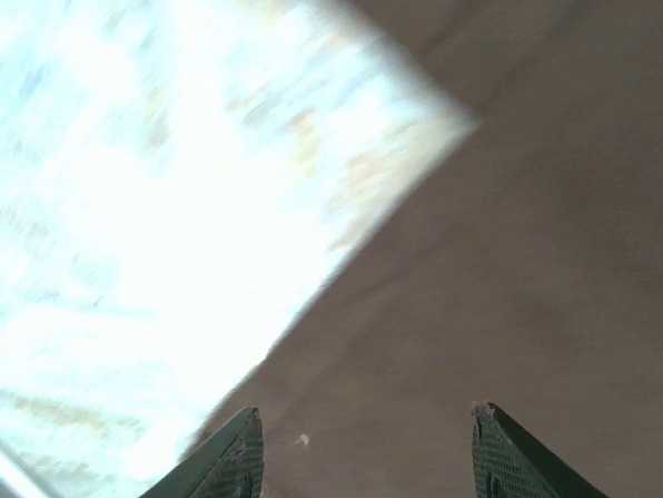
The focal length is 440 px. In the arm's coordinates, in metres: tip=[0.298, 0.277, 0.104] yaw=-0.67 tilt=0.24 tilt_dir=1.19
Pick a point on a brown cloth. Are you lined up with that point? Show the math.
Brown cloth: at (534, 255)
Going straight down, the gripper lands at: (382, 299)
Offset right in the image ≈ 0.064 m
Offset up in the image ≈ 0.020 m
Image right, in the arm's axes = (cos(yaw), sin(yaw)) = (cos(-0.67), sin(-0.67)) = (0.784, -0.621)
Image up, in the arm's axes = (-sin(yaw), cos(yaw)) = (0.621, 0.784)
Move = offset right × image right + offset up × image up = 0.064 × (0.784, -0.621) + 0.020 × (0.621, 0.784) = (0.063, -0.024) m
New position = tip + move = (0.298, 0.277) + (0.063, -0.024) = (0.361, 0.253) m
Length of the move = √(0.063² + (-0.024)²) = 0.067 m
Lined up (within 0.02 m)? 0.067 ≥ 0.02, so no
